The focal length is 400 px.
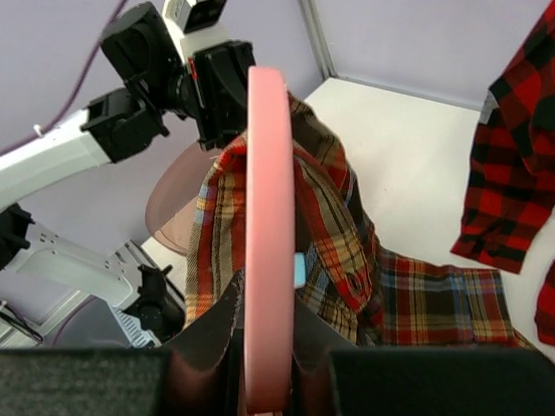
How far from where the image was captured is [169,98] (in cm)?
43.8

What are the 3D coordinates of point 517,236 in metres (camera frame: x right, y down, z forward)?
(0.387, 0.047, 0.643)

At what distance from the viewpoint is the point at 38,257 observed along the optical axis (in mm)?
530

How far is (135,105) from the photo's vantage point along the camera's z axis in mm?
443

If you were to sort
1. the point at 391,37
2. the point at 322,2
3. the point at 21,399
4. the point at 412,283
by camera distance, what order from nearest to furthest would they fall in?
the point at 21,399 → the point at 412,283 → the point at 391,37 → the point at 322,2

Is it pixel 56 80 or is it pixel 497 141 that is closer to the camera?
pixel 497 141

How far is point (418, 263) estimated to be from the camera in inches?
25.77

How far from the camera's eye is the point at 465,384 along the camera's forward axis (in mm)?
32

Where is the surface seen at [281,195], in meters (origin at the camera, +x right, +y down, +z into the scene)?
(0.001, -0.002, 0.068)

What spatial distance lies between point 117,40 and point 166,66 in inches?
2.10

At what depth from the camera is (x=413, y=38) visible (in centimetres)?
88.5

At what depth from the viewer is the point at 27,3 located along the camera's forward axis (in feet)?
2.167

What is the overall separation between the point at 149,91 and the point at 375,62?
0.749 meters

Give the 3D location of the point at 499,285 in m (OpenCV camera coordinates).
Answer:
(0.334, 0.118, 0.598)

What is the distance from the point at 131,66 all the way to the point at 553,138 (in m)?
0.461

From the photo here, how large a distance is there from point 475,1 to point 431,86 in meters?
0.234

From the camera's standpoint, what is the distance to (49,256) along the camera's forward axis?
540mm

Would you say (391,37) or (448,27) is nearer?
(448,27)

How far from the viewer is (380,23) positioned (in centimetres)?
92.3

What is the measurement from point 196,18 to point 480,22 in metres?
0.626

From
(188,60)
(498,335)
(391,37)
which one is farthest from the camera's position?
(391,37)

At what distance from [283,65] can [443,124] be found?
448mm

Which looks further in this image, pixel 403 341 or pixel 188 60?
pixel 403 341
